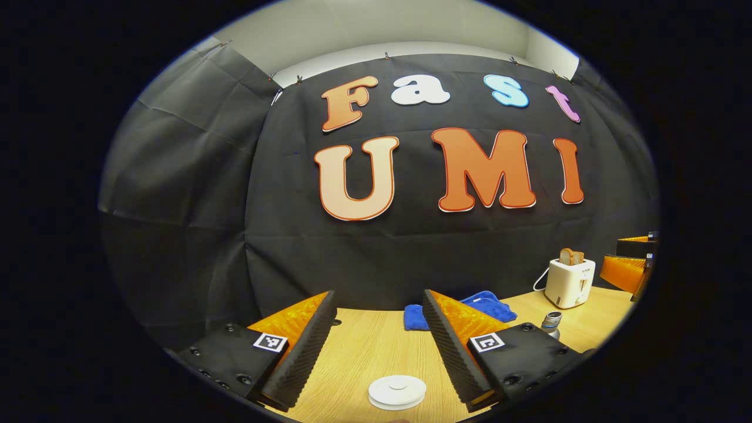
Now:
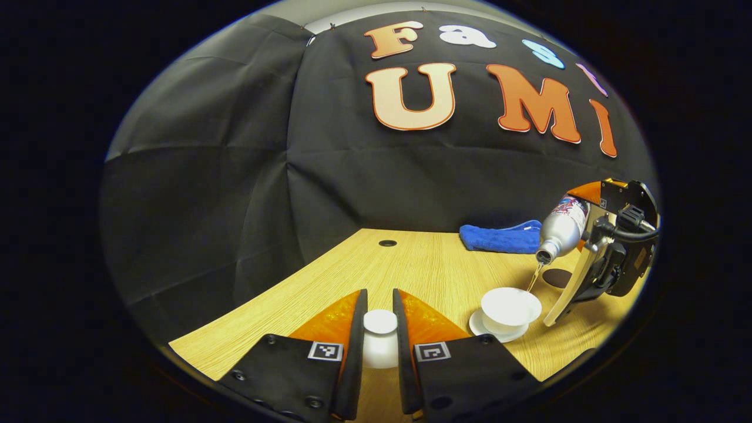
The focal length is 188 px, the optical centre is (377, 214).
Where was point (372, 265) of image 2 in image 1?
hidden
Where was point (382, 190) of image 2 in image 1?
[328, 275]
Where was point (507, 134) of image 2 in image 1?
[448, 216]
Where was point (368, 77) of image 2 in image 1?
[316, 157]
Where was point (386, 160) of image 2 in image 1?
[331, 247]
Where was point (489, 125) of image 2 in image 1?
[429, 209]
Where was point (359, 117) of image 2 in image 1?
[309, 201]
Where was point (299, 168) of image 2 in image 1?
[256, 249]
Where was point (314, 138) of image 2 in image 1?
[268, 221]
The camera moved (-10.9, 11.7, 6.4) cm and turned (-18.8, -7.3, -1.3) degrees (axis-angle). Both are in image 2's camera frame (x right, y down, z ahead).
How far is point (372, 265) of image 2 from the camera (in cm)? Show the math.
In image 1: hidden, so can't triangulate
Depth by eye ≈ 41.1 cm
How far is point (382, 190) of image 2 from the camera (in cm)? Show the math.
In image 1: (328, 275)
Lens distortion: too large to triangulate
Depth by eye ≈ 62.5 cm
